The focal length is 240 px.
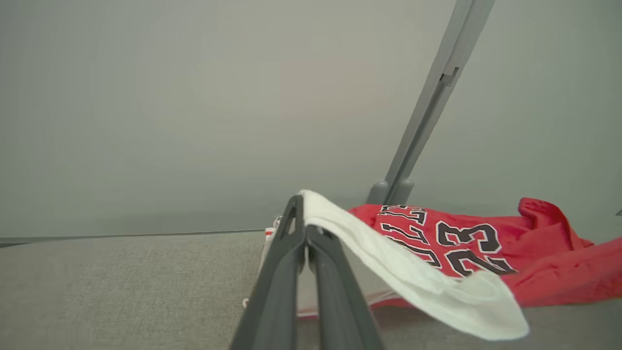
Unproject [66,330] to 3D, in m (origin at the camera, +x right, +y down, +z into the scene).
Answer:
(-0.176, 0.104, 0.159)

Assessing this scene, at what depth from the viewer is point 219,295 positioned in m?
0.198

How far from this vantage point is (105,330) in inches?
6.44

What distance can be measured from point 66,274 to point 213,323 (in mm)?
140

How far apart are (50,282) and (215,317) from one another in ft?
0.475

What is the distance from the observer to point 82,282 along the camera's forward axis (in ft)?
0.624

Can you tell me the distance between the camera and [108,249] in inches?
8.71

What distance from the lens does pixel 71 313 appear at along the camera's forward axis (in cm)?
16.9

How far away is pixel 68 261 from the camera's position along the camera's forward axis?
204 millimetres

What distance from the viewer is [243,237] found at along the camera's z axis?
10.12 inches

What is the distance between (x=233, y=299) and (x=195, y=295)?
0.032 meters

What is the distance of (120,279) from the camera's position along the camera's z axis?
0.646 feet

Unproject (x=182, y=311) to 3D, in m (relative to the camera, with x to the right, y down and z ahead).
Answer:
(-0.101, 0.098, 0.182)

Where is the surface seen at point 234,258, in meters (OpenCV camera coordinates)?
(-0.075, 0.071, 0.232)

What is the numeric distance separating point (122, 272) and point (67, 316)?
1.79 inches

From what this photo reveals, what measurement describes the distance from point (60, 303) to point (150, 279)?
64 mm

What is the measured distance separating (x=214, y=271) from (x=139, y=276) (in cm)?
6.2

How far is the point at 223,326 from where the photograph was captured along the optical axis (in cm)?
17.8
